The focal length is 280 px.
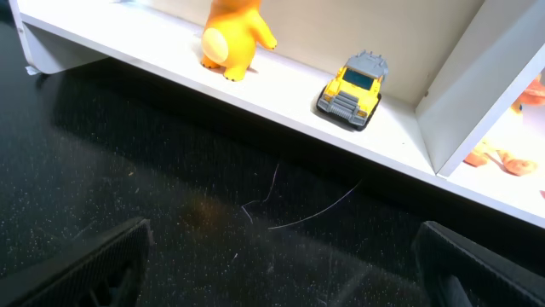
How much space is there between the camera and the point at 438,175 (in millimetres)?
286

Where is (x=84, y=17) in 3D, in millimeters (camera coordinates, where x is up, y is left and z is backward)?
(191, 255, -383)

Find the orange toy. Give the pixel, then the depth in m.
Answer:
(234,34), 0.305 m

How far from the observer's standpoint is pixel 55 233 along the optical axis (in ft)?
0.76

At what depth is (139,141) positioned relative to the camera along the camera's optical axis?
13.68 inches

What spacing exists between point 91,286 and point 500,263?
10.1 cm

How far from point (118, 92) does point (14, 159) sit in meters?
0.17

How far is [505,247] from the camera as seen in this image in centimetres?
36.5

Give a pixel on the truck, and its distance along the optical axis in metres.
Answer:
(353, 83), 0.298 metres

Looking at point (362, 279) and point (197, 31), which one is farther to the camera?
point (197, 31)

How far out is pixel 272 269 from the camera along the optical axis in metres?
0.26

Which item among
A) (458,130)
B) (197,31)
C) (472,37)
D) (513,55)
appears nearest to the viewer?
(513,55)

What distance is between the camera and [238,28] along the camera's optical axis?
0.995ft

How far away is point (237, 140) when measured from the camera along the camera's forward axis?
40.0cm

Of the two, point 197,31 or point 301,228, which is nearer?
point 301,228

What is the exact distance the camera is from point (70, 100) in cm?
37.6

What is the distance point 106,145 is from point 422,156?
1.207ft

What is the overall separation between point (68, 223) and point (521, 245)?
54.6cm

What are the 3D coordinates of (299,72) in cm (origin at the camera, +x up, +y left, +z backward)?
(12.4, -5.0, -42.0)
